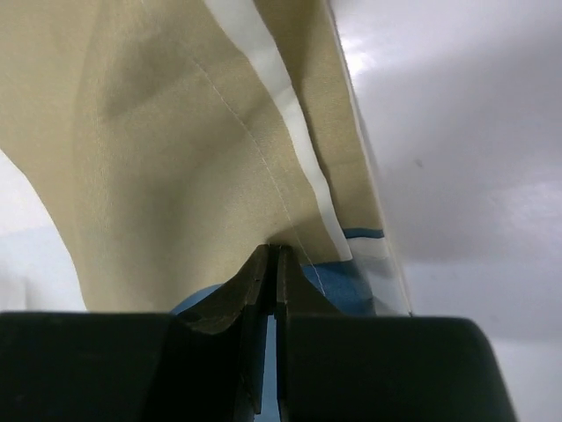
The distance between the lens and point x=72, y=119 is six inches.
From point x=78, y=170 to point x=548, y=381 it is nine inches.
Point x=111, y=82 and point x=114, y=237 are three inches apart.
Depth-wise, point x=114, y=237 exceeds point x=138, y=53 by two inches.
